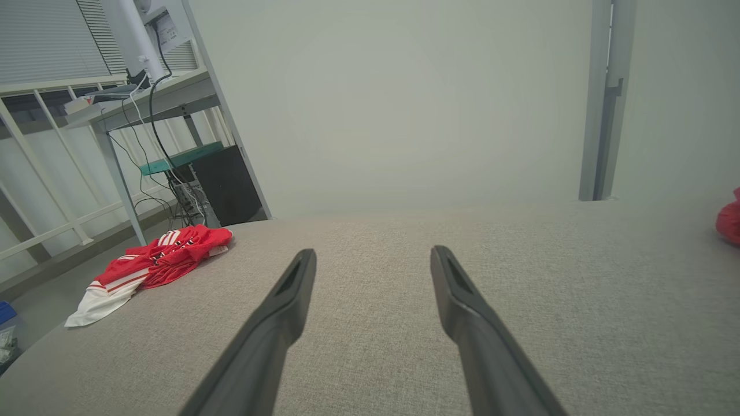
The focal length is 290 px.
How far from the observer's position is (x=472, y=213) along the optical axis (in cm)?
44.2

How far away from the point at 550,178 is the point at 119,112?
1503mm

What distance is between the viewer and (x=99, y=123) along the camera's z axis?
3.816 feet

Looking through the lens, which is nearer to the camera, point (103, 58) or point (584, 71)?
point (584, 71)

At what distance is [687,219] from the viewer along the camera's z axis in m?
0.314

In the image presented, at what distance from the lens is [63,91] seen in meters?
1.695

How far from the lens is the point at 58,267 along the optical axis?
67.48 inches

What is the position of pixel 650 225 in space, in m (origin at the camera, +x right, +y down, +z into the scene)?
(0.325, -0.007, 0.320)

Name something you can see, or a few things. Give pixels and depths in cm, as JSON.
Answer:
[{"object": "garment", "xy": [153, 266], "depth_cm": 45.2}]

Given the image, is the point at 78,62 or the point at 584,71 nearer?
the point at 584,71

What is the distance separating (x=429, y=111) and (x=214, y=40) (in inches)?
25.05

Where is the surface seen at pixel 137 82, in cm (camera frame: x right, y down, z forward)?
(-90.7, -58.0, 108.0)

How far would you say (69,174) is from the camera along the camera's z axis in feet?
5.811

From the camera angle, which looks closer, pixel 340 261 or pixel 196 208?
pixel 340 261

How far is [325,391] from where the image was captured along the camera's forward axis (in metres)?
0.225

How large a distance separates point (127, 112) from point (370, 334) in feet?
4.396

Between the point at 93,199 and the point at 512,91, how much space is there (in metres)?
2.577

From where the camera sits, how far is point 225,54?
2.609ft
